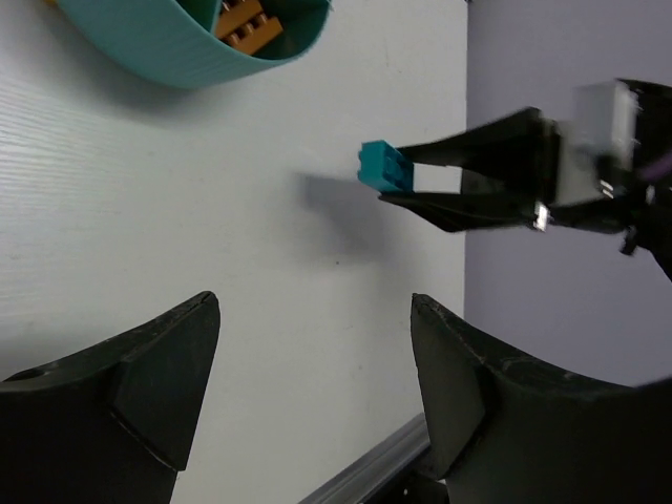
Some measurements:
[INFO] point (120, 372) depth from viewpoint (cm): 8.1
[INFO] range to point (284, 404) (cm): 37.1
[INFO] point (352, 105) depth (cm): 44.2
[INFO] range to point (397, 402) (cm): 54.2
